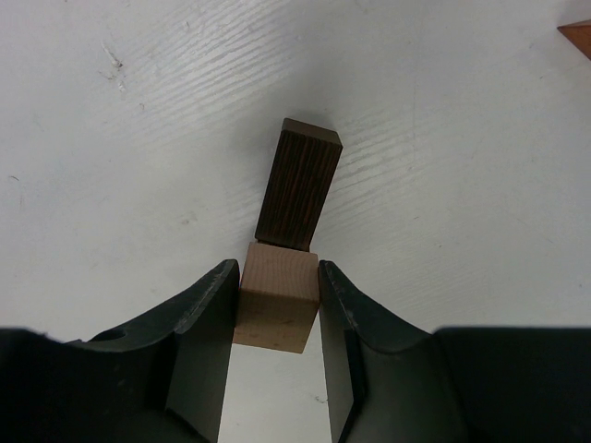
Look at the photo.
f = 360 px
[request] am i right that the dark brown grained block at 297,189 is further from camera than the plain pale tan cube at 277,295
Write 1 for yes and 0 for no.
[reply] 1
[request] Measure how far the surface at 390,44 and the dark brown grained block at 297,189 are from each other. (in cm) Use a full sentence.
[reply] The distance separating the surface at 390,44 and the dark brown grained block at 297,189 is roughly 8.2cm.
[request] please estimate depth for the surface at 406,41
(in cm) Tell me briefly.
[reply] The surface at 406,41 appears at a camera distance of 17.1cm.
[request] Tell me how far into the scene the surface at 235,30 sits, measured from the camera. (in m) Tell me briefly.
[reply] The depth of the surface at 235,30 is 0.170m.
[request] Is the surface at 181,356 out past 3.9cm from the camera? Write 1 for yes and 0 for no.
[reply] 1
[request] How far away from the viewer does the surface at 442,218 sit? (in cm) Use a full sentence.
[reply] The estimated depth of the surface at 442,218 from the camera is 21.4cm.
